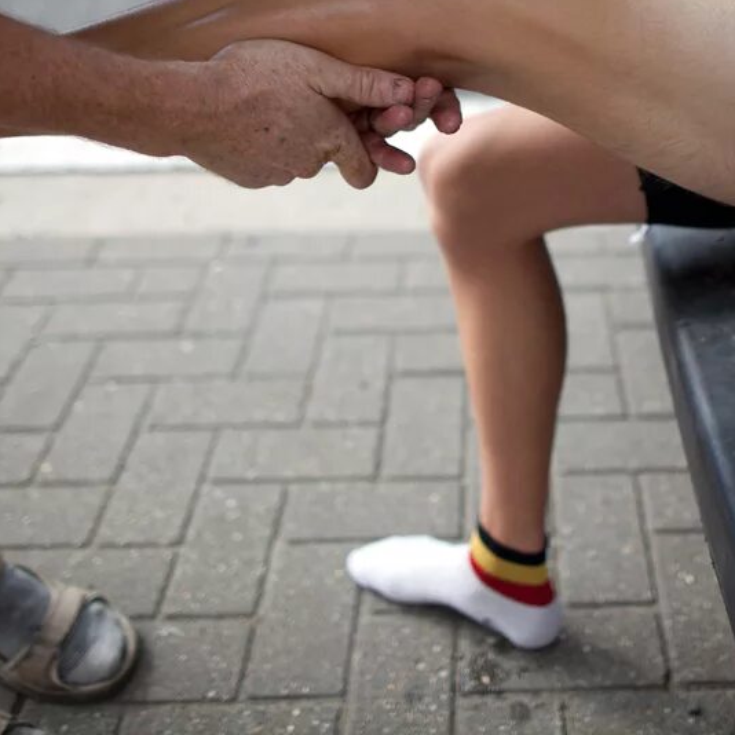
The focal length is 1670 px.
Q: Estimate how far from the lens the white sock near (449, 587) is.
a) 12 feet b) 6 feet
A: b) 6 feet
